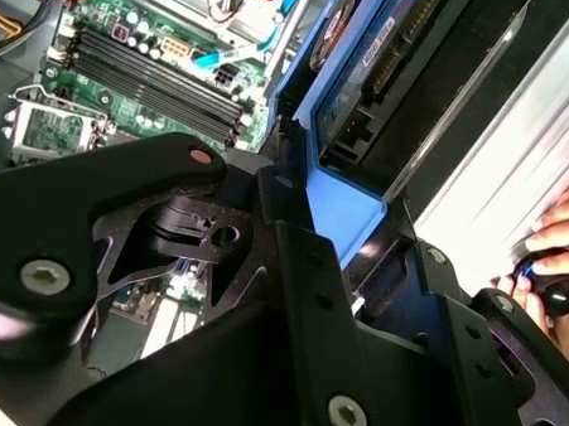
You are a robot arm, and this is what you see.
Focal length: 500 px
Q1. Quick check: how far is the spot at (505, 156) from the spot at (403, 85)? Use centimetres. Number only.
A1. 33.0

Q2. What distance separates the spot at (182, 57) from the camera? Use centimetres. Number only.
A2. 36.9

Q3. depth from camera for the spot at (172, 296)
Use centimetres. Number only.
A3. 49.3

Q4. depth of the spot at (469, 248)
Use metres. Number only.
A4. 0.469

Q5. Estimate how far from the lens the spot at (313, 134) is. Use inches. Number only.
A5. 5.9

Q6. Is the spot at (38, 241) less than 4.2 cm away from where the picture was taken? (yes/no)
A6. no

